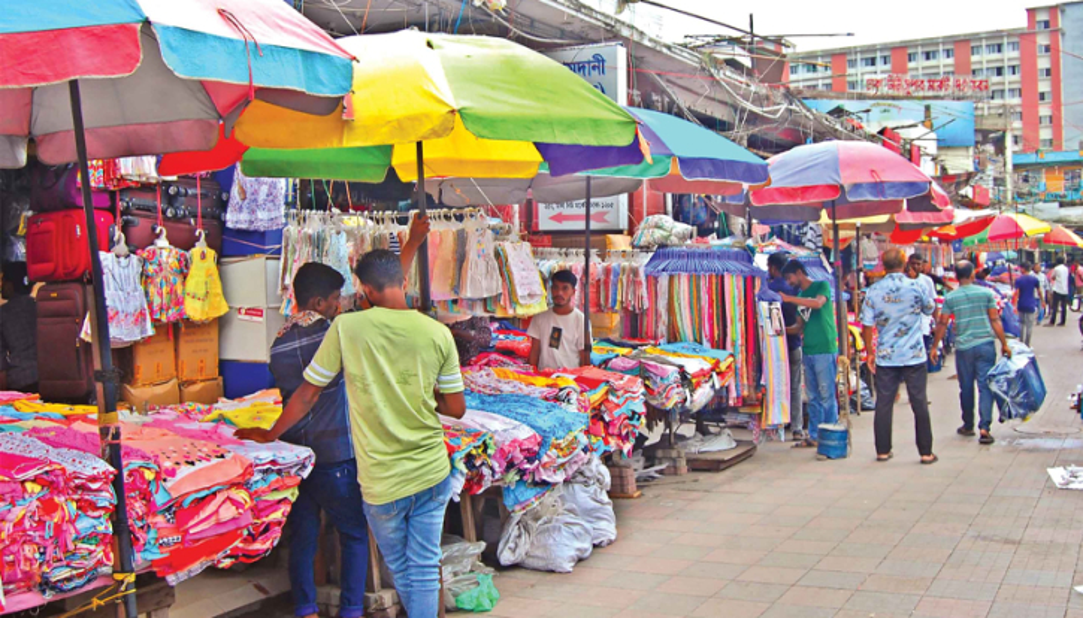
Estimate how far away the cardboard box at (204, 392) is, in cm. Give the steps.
Edges: (179, 395), (223, 388)
Physical size ≈ 40.0 cm
Size in pixels = √((223 - 179)² + (395 - 388)²) = 45 px
Focal length ≈ 960 px
Distance from the camera = focal length · physical size / size in pixels = 960 · 40.0 / 45 = 853.3 cm
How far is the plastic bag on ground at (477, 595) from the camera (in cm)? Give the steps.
Edges: (455, 597), (499, 597)
Physical size ≈ 24.9 cm
Size in pixels = 499 - 455 = 44 px
Distance from the camera = focal length · physical size / size in pixels = 960 · 24.9 / 44 = 543.3 cm
